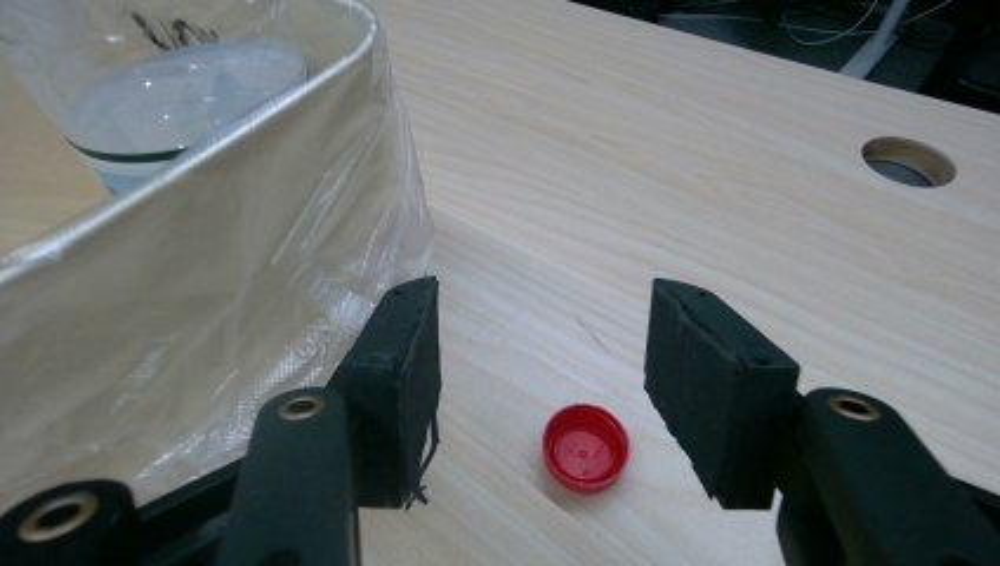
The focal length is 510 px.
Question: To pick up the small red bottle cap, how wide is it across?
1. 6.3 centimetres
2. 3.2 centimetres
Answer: 2

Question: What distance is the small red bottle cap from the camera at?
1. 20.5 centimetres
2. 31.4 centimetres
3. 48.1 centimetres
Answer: 1

